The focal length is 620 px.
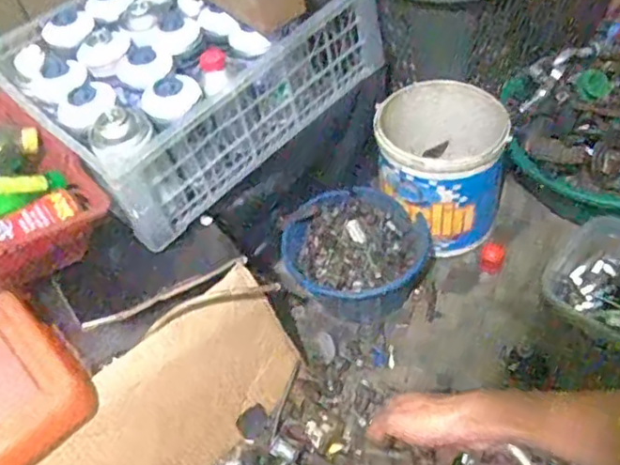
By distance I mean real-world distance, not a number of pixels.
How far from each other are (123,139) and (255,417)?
380mm

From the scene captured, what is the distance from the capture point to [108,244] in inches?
31.48

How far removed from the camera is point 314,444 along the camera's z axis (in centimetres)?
74.7

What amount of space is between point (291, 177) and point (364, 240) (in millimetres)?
136

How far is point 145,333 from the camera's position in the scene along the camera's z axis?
0.711 m

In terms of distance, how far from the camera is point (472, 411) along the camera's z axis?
0.505m

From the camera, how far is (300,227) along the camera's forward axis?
2.900 ft

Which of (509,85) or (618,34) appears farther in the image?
(618,34)

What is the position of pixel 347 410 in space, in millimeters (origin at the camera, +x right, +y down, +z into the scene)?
(47, 218, 775)

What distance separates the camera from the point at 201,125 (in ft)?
2.364

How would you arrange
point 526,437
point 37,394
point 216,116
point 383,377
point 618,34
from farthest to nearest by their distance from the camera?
point 618,34, point 383,377, point 216,116, point 37,394, point 526,437

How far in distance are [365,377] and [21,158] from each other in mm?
487

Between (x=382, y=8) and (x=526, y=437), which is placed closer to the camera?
(x=526, y=437)

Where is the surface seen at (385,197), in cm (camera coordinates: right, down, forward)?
(11.0, -5.1, 89.8)

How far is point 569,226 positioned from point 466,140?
0.204 metres

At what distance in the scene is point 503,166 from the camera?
87.0 centimetres

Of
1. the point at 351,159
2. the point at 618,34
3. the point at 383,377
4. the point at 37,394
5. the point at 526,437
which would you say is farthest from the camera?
the point at 618,34

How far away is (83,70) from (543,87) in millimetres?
620

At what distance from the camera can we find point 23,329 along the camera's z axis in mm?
680

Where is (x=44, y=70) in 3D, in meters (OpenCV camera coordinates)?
(-0.300, -0.185, 0.735)

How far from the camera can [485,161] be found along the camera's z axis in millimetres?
785

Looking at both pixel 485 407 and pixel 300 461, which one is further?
pixel 300 461

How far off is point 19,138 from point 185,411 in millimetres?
368
